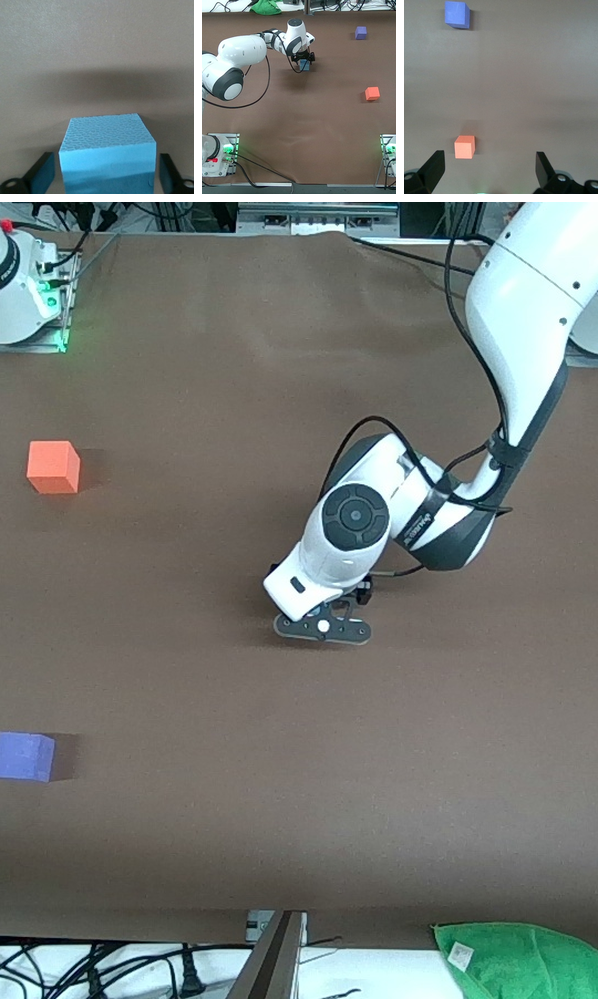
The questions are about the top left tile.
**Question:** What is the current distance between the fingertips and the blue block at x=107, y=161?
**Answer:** 5 centimeters

